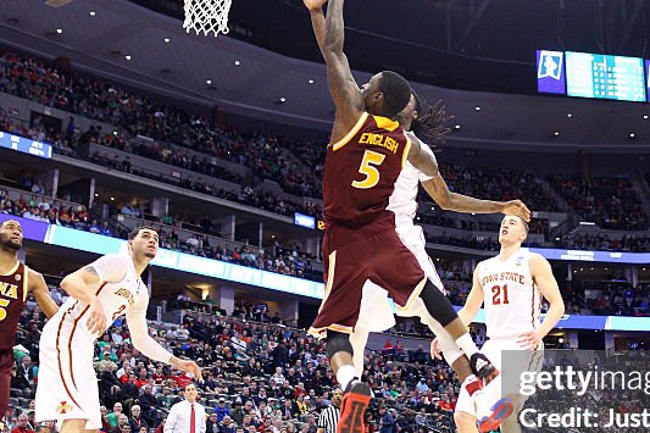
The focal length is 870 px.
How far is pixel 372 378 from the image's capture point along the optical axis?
2538 centimetres

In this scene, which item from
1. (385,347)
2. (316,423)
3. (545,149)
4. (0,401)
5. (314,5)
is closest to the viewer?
(314,5)

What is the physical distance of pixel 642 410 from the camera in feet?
94.9

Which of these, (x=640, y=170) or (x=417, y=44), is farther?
(x=640, y=170)

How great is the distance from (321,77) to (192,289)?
9.50 metres

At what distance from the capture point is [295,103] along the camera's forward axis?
37.0 metres

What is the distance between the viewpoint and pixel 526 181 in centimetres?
4111

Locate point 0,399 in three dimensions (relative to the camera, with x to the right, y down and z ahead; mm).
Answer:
(-2388, 1355, 6553)

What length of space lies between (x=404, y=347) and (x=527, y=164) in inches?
518

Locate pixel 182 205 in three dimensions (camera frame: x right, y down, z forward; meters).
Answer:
(-5.46, -0.40, 34.13)

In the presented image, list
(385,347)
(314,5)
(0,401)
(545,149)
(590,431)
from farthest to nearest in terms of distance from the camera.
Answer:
1. (545,149)
2. (385,347)
3. (590,431)
4. (0,401)
5. (314,5)

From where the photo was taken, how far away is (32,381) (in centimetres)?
1613

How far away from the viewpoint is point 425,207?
39.2 metres

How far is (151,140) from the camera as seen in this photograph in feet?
109

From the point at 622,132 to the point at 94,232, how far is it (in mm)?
24759

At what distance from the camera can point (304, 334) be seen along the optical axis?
29658 mm

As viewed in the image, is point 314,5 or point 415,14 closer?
point 314,5

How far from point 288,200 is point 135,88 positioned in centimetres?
742

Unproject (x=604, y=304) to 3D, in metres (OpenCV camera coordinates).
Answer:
(12.45, 3.91, 38.12)

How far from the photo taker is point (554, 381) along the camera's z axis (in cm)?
3210

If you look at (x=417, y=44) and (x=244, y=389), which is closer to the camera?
(x=244, y=389)

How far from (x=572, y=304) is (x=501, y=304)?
3314 cm

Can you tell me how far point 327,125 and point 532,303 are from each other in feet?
108
